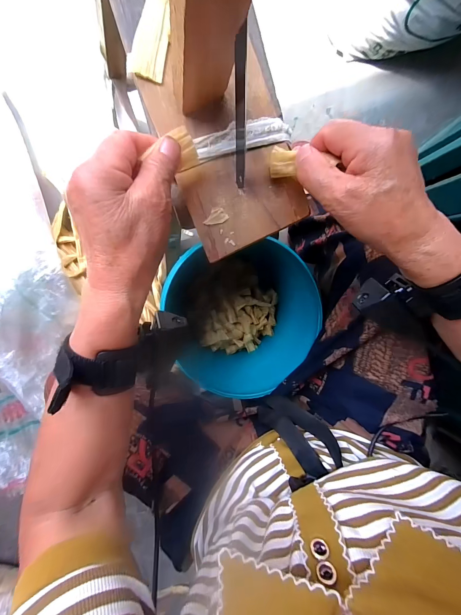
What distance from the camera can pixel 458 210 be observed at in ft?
1.292

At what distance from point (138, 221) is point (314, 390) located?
0.346 meters

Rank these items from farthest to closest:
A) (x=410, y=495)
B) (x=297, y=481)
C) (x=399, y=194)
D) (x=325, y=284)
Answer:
(x=325, y=284) → (x=297, y=481) → (x=410, y=495) → (x=399, y=194)

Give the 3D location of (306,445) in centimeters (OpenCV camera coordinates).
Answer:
(9.2, 16.7, 33.2)

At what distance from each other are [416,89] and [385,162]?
0.751 metres

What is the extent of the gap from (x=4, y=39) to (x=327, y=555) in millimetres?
2225

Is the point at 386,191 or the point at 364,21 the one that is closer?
the point at 386,191

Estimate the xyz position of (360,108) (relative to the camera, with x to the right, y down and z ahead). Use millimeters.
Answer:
(318, -486, 667)

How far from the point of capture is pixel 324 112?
668 millimetres

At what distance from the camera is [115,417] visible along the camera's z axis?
0.219 m

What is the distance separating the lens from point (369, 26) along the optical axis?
59.6 cm

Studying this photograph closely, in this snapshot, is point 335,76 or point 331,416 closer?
point 331,416

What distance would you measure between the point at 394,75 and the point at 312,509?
908 millimetres

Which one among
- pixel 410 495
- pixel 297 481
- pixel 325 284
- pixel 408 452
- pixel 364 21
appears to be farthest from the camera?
pixel 364 21

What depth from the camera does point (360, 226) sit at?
0.632 feet

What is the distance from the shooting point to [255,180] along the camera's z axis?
241 mm

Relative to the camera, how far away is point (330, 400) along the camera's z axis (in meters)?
0.378

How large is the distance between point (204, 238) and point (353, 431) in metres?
0.308

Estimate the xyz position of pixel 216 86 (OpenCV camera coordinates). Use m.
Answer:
(-0.011, -0.165, 0.204)

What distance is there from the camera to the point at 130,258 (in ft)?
0.583

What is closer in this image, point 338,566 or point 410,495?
point 338,566

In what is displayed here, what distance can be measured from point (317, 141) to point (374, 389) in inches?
11.60

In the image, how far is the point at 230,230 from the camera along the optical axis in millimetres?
243
